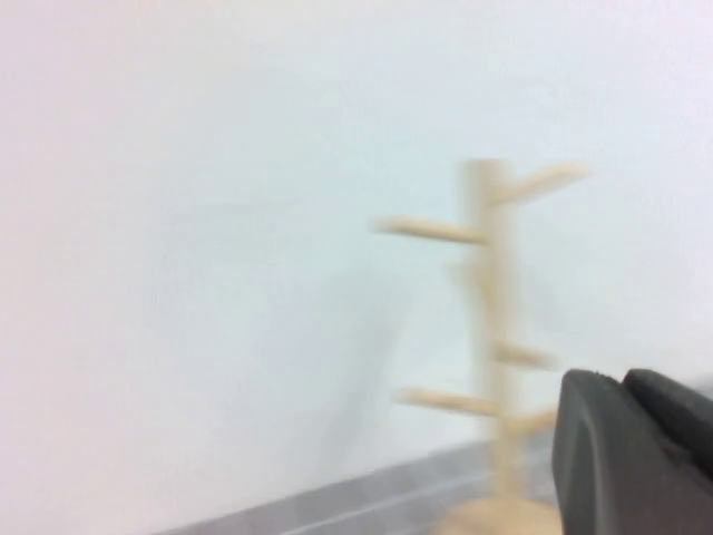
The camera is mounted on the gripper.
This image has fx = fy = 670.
(1) what's the real distance the point at column 108, row 269 to the point at column 375, row 253
(Unit: cm)
Solution: 22.2 centimeters
(2) The point at column 160, row 334 from the point at column 21, row 414, distance, in cm?
Solution: 12.5 centimeters
(3) What's the camera depth reading for the point at column 126, row 252, in cm?
Solution: 53.1 centimeters
(4) How far away from the viewer does the point at column 49, row 77 sit, in cm?
Solution: 47.9 centimeters
(5) What's the distance between the point at column 126, row 252 and the point at column 686, row 337, in cm?
Solution: 57.3 centimeters
(6) What's the z-distance of the point at column 160, row 334 from the camera, in cm?
Solution: 55.8 centimeters
